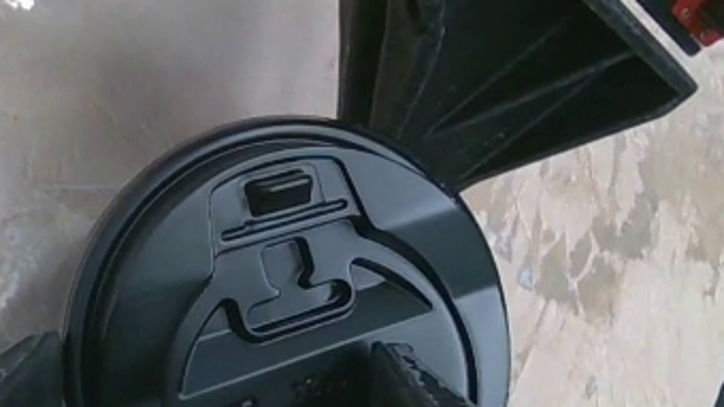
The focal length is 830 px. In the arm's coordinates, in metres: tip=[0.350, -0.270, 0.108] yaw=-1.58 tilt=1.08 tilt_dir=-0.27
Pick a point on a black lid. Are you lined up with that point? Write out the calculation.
Black lid: pixel (280, 246)
Where the gripper would land if lowered vertically: (211, 357)
Offset right in the image: about 0.012 m
Offset up in the image: about 0.020 m
Image right, in the arm's axes = (cos(yaw), sin(yaw)) = (cos(-1.58), sin(-1.58)) = (-0.009, -1.000)
Image up, in the arm's axes = (-sin(yaw), cos(yaw)) = (1.000, -0.009)
Move = offset right * image right + offset up * image up = 0.012 * (-0.009, -1.000) + 0.020 * (1.000, -0.009) = (0.020, -0.012) m
Goal = tip + move = (0.350, -0.270) + (0.020, -0.012) = (0.370, -0.282) m
Length of the move = sqrt(0.020^2 + (-0.012)^2) = 0.023 m
Lined up (within 0.02 m)? 0.023 >= 0.02, so no
